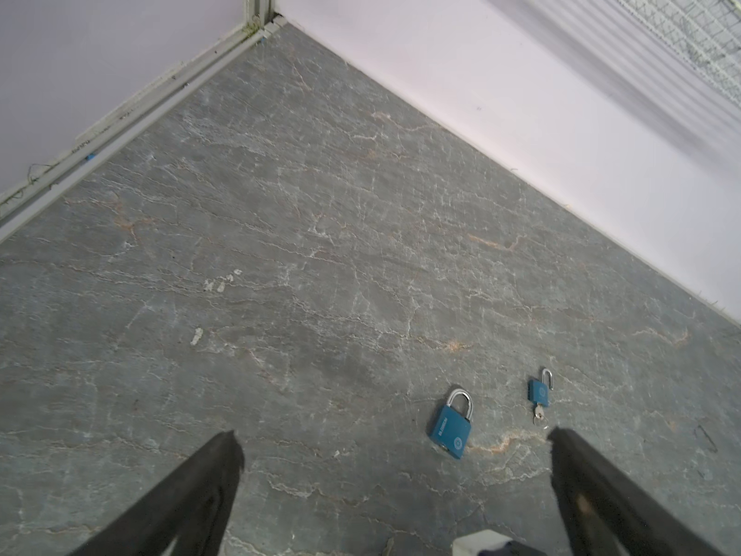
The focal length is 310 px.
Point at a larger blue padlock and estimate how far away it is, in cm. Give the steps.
Position in the image: (452, 429)
Opposite edges: (439, 414), (470, 428)
Size in pixels = √((470 − 439)² + (428 − 414)²) = 34 px
Real size ≈ 3.8 cm
Depth = focal length × real size ÷ size in pixels = 310 × 3.8 ÷ 34 = 34.6 cm
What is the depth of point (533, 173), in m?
0.600
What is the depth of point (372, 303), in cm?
36.3
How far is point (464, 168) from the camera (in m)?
0.537
